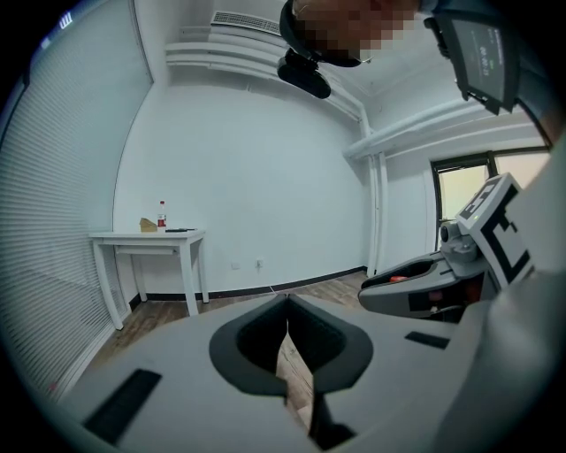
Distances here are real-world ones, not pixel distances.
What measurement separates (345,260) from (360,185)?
1352 mm

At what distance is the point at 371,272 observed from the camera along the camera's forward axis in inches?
74.36

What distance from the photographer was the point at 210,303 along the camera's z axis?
1.152 metres

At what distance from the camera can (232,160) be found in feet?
4.286

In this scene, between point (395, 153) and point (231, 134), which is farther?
point (395, 153)

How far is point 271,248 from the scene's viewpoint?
60.07 inches

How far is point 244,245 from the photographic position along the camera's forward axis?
1.399 meters

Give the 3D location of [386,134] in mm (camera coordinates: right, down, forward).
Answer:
(1308, -1196, 1261)

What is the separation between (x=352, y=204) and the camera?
2.055 metres

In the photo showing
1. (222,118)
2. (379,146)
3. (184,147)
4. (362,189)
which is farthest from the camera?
(362,189)

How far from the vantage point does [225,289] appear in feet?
4.318

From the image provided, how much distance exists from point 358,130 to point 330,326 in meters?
3.068

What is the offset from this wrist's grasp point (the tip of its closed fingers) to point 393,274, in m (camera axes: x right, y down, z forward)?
(0.125, 0.006, 0.021)

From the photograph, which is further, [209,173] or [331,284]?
[331,284]

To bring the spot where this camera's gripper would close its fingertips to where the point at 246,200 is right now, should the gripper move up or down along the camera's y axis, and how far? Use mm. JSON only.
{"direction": "up", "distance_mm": 336}

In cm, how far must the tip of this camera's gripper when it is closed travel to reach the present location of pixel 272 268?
150.3

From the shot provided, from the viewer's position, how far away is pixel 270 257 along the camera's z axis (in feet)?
4.990

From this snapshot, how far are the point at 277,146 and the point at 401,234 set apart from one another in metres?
2.151

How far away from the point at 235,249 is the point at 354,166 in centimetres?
230.1

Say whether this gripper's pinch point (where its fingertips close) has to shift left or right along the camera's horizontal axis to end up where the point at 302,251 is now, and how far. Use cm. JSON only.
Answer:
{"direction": "right", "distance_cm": 21.6}

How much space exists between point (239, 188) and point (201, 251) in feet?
2.486

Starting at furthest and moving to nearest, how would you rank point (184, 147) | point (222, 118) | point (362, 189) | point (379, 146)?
point (362, 189) → point (379, 146) → point (222, 118) → point (184, 147)

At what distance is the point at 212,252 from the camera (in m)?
1.261

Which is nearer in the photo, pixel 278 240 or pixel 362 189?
pixel 278 240

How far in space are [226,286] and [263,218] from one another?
2.854 ft

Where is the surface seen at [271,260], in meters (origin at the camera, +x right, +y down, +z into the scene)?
(-0.170, 0.401, 1.525)

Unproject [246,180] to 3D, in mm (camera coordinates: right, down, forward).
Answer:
(-430, -509, 1381)
